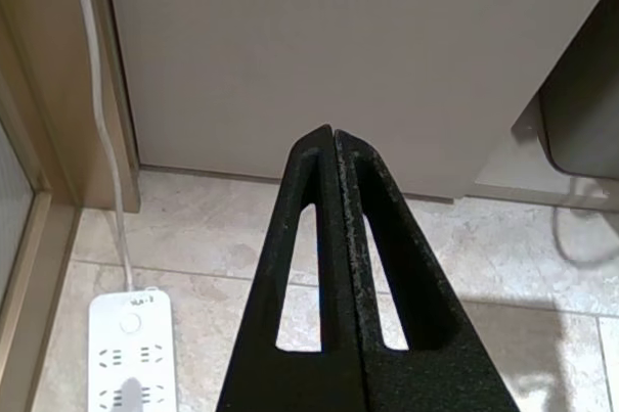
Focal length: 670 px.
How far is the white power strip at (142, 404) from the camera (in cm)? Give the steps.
True span: about 9.3 cm
Edges: (87, 404), (177, 404)
Span in pixels = 177 - 87 = 90 px
Depth = focal length * true span / span in pixels = 670 * 9.3 / 90 = 69.2 cm
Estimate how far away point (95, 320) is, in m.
0.728
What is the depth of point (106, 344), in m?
0.715
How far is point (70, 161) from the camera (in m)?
0.723
